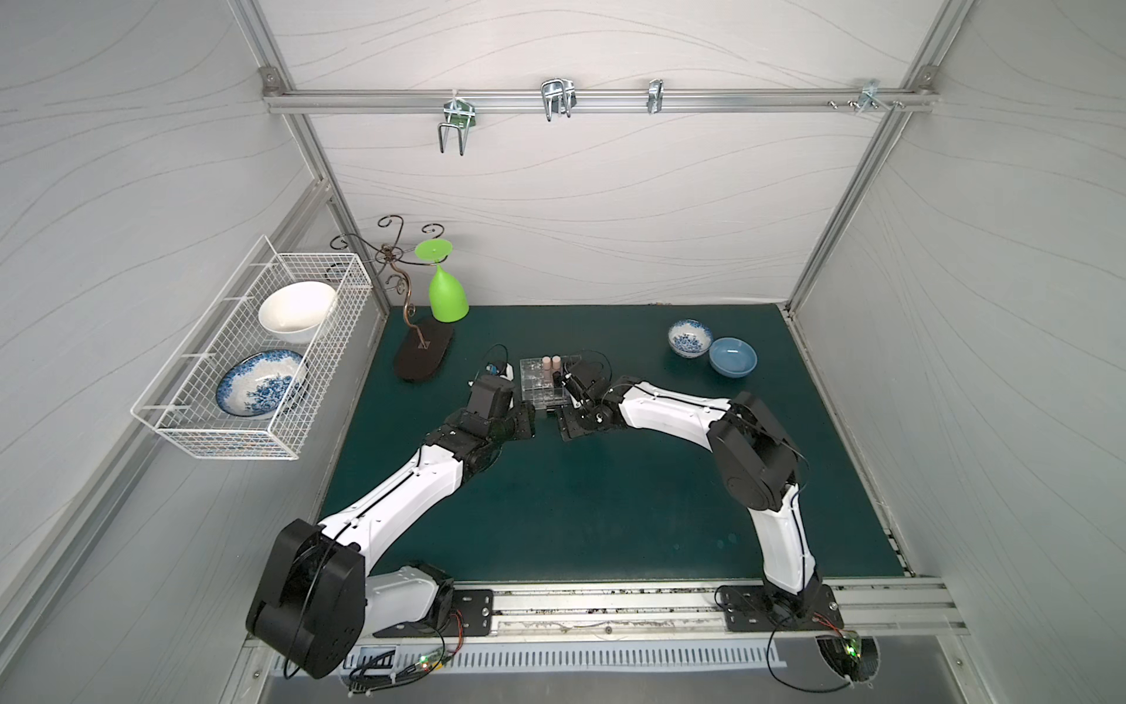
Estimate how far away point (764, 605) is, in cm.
75.1
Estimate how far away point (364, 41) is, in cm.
77.9
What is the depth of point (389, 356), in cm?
112.0
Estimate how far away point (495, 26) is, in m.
0.752
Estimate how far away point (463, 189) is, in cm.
98.8
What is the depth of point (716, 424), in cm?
54.9
